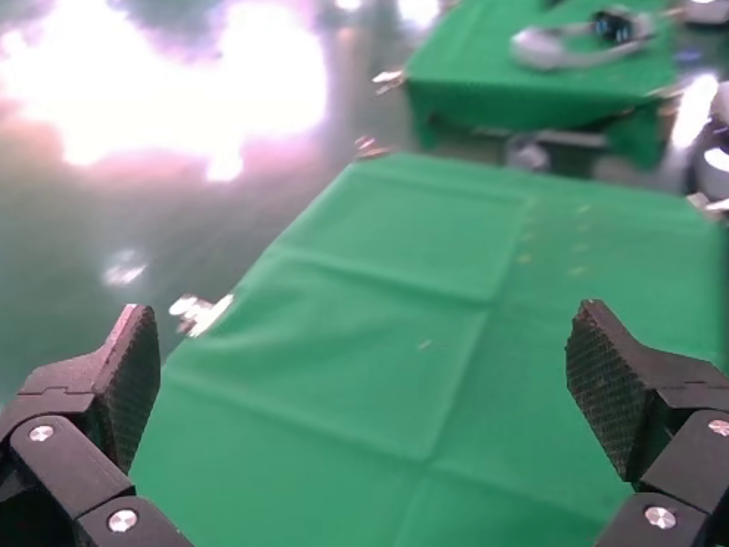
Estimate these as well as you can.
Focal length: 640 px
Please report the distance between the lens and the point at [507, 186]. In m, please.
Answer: About 0.995 m
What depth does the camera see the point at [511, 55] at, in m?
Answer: About 1.447 m
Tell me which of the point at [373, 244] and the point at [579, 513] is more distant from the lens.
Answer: The point at [373, 244]
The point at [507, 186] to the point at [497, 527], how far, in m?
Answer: About 0.565 m
